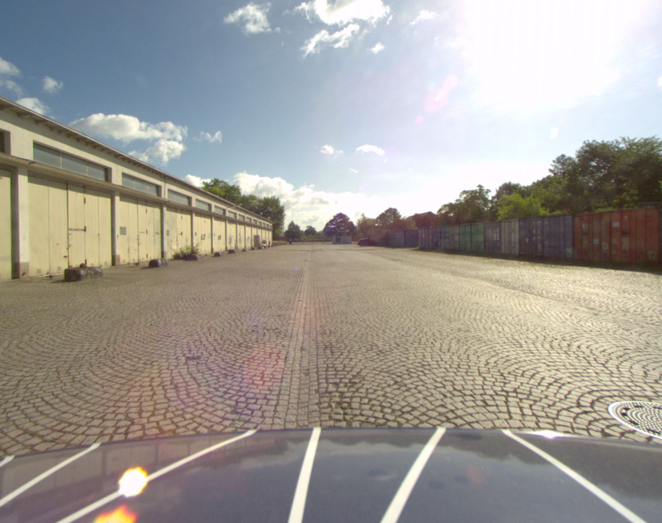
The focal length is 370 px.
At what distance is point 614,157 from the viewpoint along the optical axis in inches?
1664

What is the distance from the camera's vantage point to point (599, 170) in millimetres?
44037

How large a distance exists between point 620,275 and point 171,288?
51.3ft

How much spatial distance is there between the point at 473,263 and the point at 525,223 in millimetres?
6407

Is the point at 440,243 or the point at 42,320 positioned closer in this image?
the point at 42,320

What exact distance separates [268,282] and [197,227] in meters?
19.7

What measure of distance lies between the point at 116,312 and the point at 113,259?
11858 mm

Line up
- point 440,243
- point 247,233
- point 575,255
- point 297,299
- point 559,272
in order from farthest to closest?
point 247,233, point 440,243, point 575,255, point 559,272, point 297,299

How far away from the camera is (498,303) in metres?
9.13

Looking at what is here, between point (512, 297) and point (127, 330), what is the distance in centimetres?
932

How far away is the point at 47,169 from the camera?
1246 centimetres

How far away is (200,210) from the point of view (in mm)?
30170

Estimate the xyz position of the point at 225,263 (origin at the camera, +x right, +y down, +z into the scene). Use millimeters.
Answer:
(-6486, 121, 21997)

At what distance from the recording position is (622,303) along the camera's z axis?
9077mm

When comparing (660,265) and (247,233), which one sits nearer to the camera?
(660,265)

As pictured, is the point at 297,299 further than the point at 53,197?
No

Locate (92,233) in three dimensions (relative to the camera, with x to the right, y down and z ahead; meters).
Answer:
(-10.69, -1.28, 15.97)

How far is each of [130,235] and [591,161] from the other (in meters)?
49.8

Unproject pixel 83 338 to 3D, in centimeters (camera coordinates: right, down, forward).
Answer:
(-395, 122, 577)

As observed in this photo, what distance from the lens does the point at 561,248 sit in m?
21.4

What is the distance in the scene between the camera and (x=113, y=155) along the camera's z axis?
16.8 metres

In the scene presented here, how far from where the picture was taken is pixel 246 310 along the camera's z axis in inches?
324

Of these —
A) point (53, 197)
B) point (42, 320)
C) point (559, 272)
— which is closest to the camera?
point (42, 320)
